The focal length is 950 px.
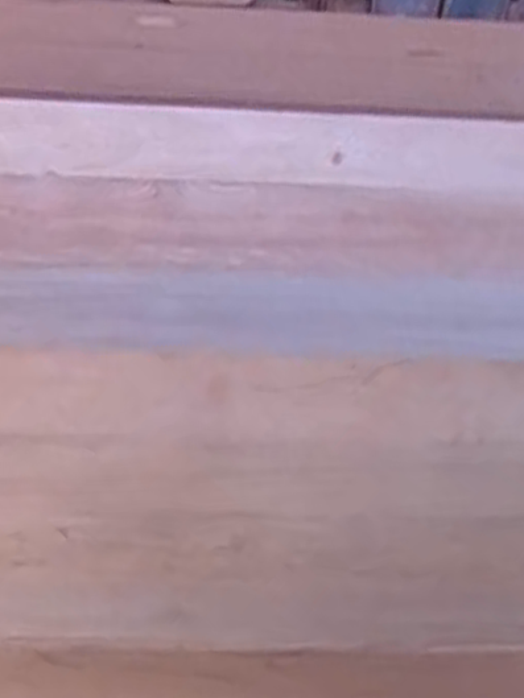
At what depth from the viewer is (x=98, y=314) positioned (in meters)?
1.090

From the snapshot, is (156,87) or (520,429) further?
(520,429)

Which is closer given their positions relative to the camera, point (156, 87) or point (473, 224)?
point (156, 87)

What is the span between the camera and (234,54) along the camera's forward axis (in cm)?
98.3

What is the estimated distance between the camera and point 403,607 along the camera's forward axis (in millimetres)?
1284

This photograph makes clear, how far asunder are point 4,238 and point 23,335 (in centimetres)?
12.1

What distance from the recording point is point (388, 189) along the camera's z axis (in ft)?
3.469

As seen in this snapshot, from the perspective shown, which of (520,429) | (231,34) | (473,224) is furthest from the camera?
(520,429)

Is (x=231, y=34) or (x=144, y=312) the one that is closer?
(x=231, y=34)

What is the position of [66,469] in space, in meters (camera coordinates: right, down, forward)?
(-0.237, 0.145, 1.153)

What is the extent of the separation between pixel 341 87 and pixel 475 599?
0.695m

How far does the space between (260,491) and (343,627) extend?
222mm

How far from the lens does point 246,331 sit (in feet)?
3.655

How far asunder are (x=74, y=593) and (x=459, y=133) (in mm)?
731

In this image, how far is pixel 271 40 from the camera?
0.988 m

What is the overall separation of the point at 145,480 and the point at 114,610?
0.185m

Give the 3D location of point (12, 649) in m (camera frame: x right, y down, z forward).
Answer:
(-0.322, 0.387, 1.237)

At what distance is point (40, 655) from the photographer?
1.242 metres

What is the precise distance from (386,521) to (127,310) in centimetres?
43.2

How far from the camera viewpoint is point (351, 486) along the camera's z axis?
1.216m

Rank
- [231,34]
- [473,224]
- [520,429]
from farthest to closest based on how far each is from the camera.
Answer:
[520,429] > [473,224] > [231,34]

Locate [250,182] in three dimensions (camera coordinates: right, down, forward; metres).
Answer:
(-0.013, -0.183, 1.035)

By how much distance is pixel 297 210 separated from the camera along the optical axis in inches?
41.57
